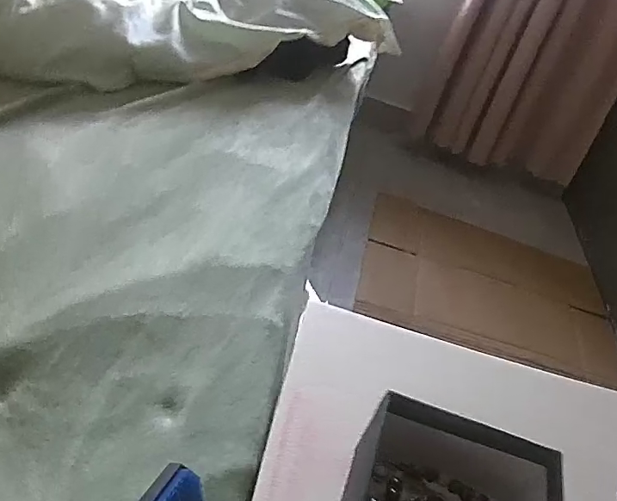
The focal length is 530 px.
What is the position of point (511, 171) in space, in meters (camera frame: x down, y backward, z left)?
(-0.294, -1.784, -0.714)

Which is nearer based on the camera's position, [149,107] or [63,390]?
[63,390]

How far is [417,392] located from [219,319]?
0.470 feet

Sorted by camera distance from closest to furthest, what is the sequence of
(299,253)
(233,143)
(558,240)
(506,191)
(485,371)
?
(485,371) < (299,253) < (233,143) < (558,240) < (506,191)

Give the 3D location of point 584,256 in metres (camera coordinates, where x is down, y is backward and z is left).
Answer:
(0.004, -1.504, -0.862)

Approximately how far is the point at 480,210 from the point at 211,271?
1.315m

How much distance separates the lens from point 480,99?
1.580 metres

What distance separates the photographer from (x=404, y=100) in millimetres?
1792

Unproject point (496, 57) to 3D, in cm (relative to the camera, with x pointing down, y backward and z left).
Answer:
(-61.3, -149.0, -55.1)

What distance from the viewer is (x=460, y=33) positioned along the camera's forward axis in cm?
149.5

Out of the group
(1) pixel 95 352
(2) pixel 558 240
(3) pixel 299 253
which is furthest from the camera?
(2) pixel 558 240

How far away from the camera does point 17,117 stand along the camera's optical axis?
0.511 m

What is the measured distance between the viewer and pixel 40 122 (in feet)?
1.675

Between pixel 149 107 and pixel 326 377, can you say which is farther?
pixel 149 107

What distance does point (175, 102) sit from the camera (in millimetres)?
607

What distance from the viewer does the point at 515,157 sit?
1722 mm

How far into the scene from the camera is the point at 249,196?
0.485 meters

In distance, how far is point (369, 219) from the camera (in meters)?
1.365

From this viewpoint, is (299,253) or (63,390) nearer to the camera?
(63,390)

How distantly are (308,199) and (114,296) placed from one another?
23.8 cm

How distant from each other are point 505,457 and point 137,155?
0.421 metres

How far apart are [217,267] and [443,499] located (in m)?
0.233

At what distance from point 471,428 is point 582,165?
5.660ft
